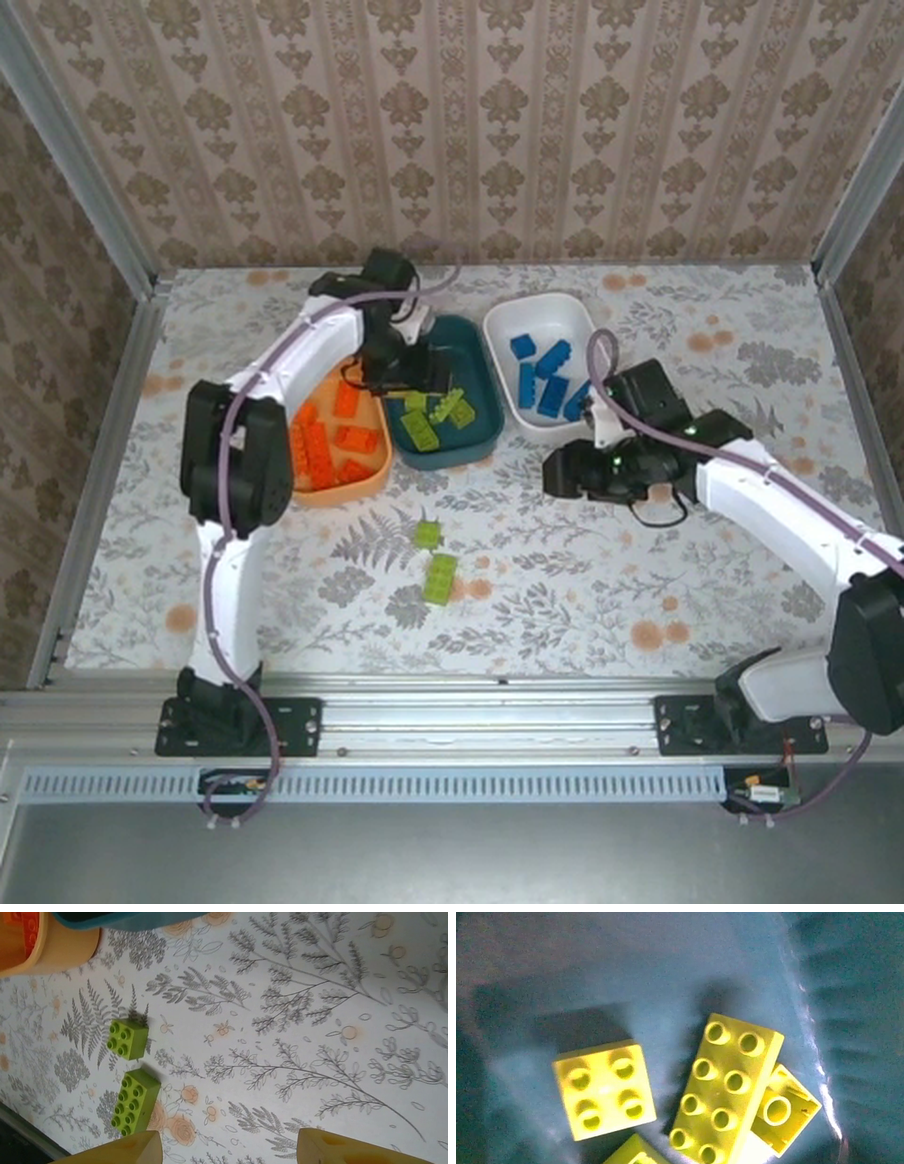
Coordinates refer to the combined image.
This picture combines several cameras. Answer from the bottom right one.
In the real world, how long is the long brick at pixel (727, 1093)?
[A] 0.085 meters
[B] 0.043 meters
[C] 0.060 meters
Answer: [C]
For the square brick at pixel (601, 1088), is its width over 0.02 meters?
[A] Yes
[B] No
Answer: [A]
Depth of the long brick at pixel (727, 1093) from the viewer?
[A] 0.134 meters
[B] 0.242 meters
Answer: [A]
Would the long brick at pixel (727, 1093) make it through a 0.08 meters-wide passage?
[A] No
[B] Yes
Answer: [B]
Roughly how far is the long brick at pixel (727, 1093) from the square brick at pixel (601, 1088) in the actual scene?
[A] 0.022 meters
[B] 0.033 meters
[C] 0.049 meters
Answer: [C]
